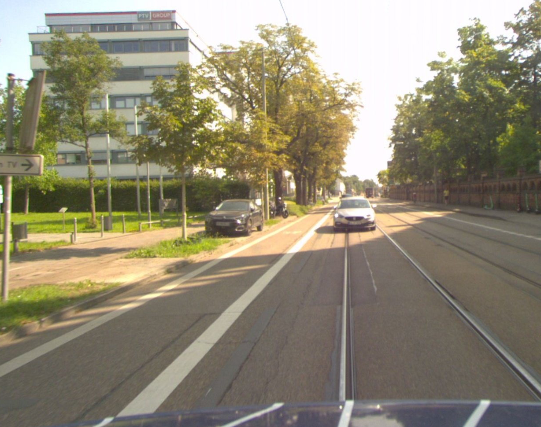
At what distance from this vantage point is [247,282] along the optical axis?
829 cm

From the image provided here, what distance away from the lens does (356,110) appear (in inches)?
1297

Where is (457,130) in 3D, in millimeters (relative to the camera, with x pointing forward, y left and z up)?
(32294, -16472, 7208)

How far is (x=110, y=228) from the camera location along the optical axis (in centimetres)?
1997

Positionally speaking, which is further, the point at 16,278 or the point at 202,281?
the point at 16,278

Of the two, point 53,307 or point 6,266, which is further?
point 6,266

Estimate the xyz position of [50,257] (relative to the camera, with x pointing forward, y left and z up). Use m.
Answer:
(13.17, 6.09, -1.23)

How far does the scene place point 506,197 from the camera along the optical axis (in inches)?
982

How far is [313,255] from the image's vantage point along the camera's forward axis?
434 inches

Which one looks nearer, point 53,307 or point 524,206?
point 53,307

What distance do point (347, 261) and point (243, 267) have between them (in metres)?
2.55

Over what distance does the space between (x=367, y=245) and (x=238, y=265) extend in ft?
14.4

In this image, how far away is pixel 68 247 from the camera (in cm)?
1489

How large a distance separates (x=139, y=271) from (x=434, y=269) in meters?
6.73

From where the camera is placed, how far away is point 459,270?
778 centimetres

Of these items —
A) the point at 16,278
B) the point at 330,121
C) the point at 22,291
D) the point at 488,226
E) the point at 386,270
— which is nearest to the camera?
the point at 386,270

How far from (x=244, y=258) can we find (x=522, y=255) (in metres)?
7.30

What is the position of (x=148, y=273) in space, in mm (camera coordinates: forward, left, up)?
(9890, 2607, -1348)

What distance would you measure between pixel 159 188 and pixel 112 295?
114 ft

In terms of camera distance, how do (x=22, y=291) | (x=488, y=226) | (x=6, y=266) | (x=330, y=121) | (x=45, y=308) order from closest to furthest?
1. (x=45, y=308)
2. (x=22, y=291)
3. (x=6, y=266)
4. (x=488, y=226)
5. (x=330, y=121)

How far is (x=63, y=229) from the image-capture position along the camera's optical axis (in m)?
22.3

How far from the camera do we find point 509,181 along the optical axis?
2445 centimetres

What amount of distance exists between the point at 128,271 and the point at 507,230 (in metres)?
13.6
